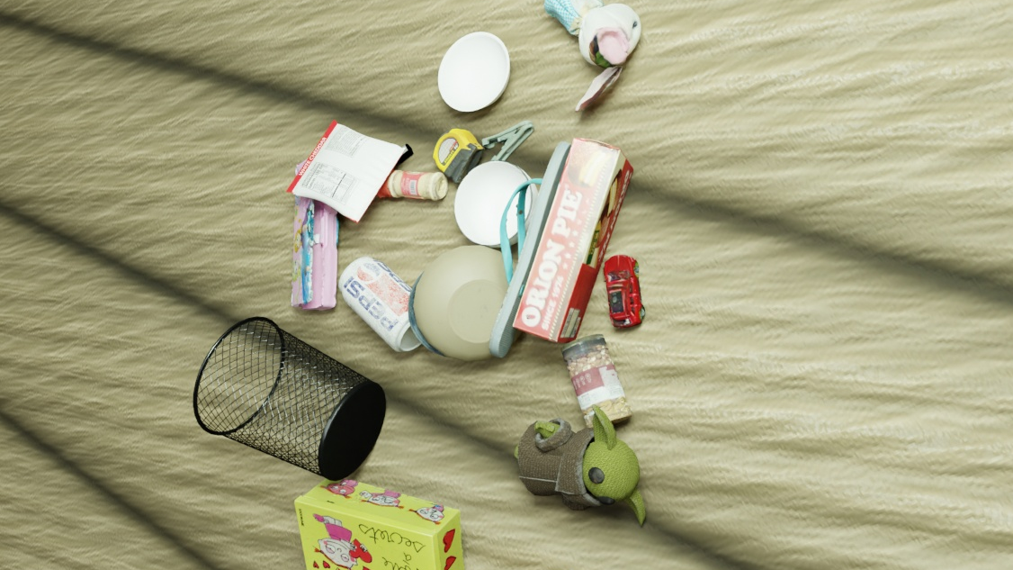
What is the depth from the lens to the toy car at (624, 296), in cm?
101.1
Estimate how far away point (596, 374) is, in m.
0.975
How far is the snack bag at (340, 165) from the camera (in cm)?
118.8
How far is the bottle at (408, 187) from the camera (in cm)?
117.8
